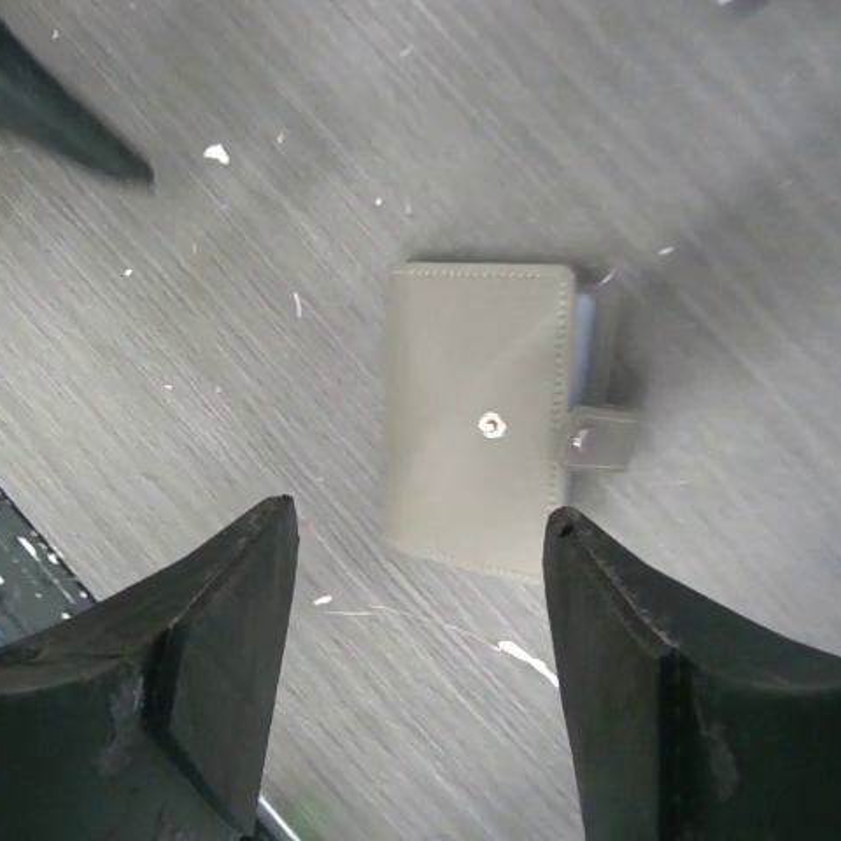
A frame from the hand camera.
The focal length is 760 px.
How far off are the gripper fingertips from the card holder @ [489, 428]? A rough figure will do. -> ~109 millimeters
